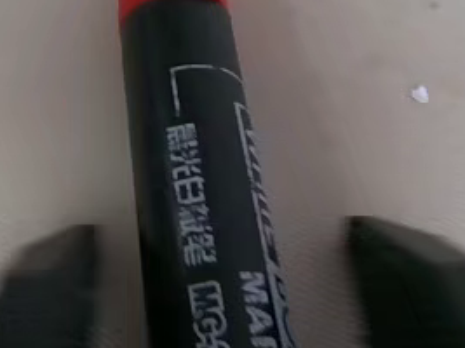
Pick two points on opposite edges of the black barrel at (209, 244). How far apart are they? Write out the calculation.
True size ≈ 1.7 cm
Opposite edges: (141, 256), (272, 233)
Size in pixels = √((272 − 141)² + (256 − 233)²) = 133 px
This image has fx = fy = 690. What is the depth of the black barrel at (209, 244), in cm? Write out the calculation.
Depth = focal length × true size ÷ size in pixels = 690 × 1.7 ÷ 133 = 8.8 cm
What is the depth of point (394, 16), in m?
0.125
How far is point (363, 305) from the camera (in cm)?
9.2
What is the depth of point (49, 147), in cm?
11.4
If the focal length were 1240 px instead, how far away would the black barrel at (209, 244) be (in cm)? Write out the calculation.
Depth = focal length × true size ÷ size in pixels = 1240 × 1.7 ÷ 133 = 15.8 cm
